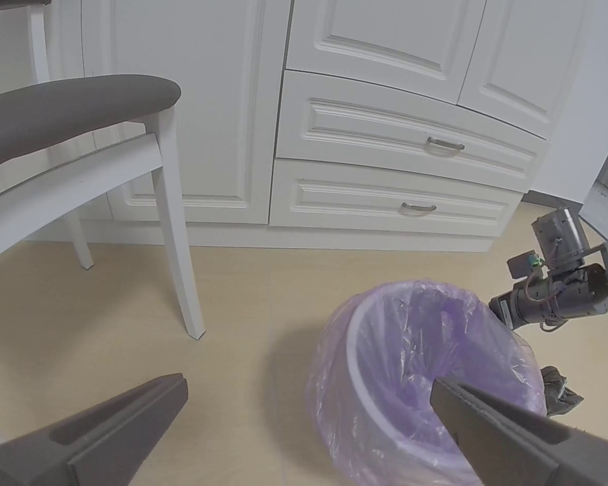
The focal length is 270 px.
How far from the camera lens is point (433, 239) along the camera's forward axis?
80.2 centimetres

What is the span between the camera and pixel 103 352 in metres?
0.423

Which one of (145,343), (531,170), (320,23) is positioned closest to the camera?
(320,23)

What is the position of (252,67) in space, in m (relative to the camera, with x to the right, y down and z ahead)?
(-0.097, -0.332, 0.454)

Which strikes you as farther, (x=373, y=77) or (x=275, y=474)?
(x=373, y=77)

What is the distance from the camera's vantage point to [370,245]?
0.785m

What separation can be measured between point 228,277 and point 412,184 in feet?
1.694

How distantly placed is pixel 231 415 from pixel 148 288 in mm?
350

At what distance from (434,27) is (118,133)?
691 millimetres

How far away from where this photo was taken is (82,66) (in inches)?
14.95

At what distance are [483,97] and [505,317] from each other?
53.2 centimetres

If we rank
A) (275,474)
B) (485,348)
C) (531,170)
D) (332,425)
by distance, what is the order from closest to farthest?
(332,425), (485,348), (275,474), (531,170)

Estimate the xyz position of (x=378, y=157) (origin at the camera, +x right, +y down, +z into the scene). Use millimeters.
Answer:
(172, -199, 603)

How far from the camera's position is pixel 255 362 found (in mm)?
471

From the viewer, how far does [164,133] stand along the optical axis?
265 mm

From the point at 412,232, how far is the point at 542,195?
152.4 cm

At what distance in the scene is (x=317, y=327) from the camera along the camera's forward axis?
1.833 ft

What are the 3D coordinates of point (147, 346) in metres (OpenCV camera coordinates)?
(-0.301, 0.197, 0.454)

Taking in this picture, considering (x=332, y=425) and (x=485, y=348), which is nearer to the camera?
(x=332, y=425)

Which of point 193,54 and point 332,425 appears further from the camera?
point 193,54

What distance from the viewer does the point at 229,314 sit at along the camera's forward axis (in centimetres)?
55.2

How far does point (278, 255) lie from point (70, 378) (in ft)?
1.821

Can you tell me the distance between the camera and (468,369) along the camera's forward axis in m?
0.307
